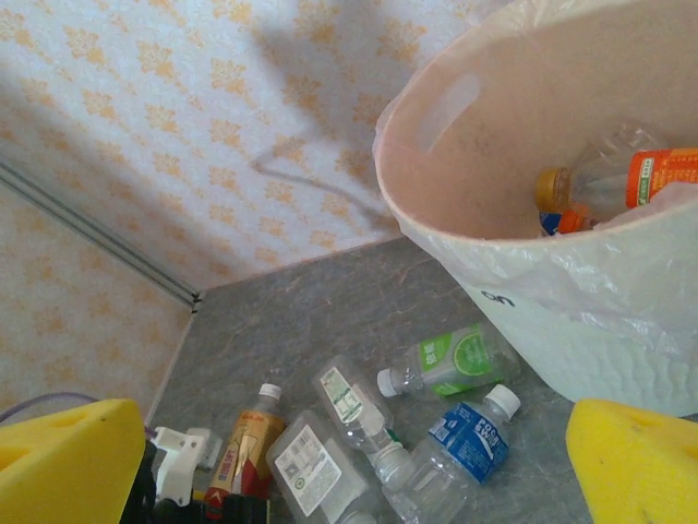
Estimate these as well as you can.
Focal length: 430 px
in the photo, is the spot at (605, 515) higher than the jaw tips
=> No
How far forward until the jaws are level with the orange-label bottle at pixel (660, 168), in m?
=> 0.24
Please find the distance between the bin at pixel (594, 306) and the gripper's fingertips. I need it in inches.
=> 6
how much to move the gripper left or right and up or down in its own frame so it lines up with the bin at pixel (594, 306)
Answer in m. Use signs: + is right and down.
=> (0.11, 0.04)
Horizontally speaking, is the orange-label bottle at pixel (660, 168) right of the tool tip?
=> Yes
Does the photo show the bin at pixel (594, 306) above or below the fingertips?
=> Above
